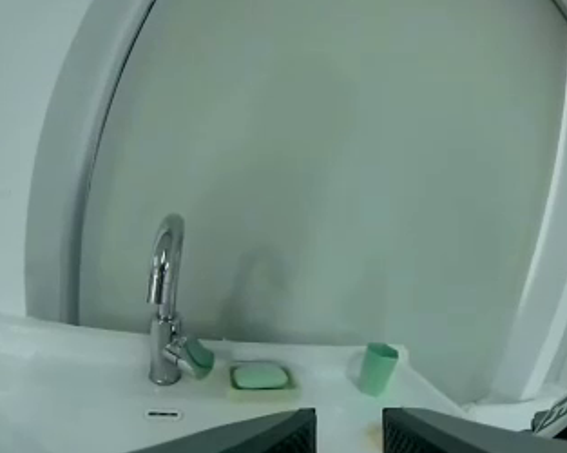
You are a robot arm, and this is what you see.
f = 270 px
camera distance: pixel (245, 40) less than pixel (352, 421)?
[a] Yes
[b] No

[b]

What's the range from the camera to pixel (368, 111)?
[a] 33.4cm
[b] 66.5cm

[b]

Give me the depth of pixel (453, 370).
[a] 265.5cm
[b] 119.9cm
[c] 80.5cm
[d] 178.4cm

[c]

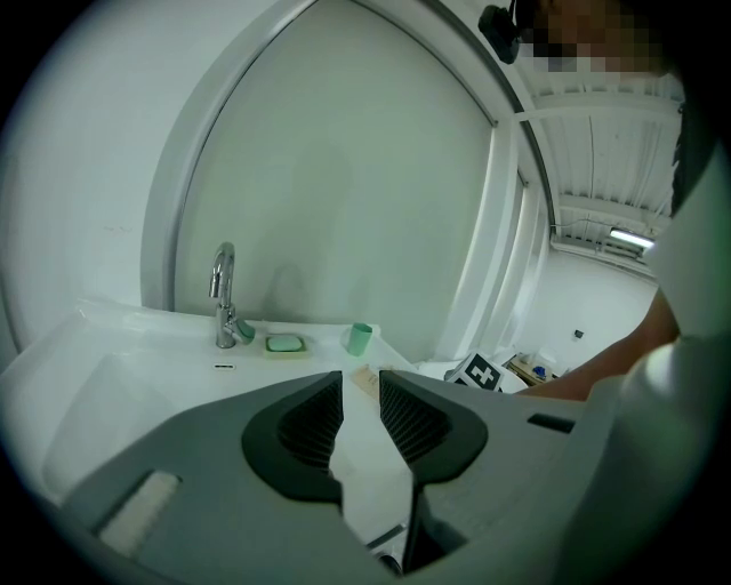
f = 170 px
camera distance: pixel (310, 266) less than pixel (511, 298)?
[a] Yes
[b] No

[a]

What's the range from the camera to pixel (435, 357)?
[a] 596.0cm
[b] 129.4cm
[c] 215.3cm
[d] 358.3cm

[b]

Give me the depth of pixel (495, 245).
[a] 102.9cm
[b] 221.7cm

[a]

